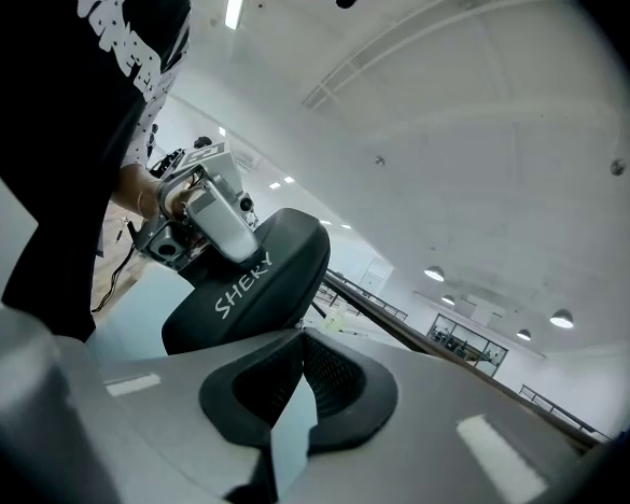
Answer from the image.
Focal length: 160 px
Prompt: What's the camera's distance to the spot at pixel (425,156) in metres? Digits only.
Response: 2.39

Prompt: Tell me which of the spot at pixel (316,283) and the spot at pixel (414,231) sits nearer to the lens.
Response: spot at pixel (316,283)

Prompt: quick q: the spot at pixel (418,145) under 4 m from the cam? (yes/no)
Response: Yes.

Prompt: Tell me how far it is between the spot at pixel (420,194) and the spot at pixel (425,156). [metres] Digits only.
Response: 1.02

